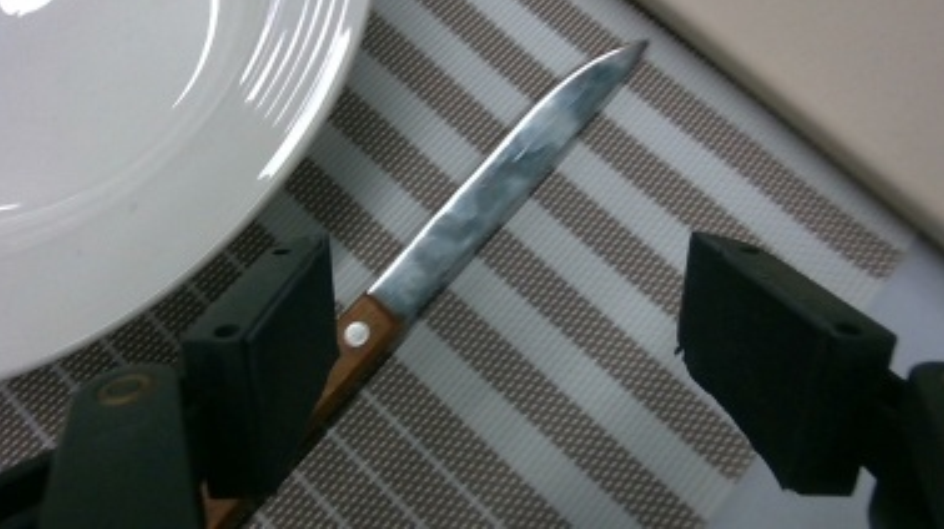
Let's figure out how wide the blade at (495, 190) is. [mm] ~15 mm
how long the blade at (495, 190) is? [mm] ~105 mm
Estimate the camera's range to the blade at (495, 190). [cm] ~15.4 cm
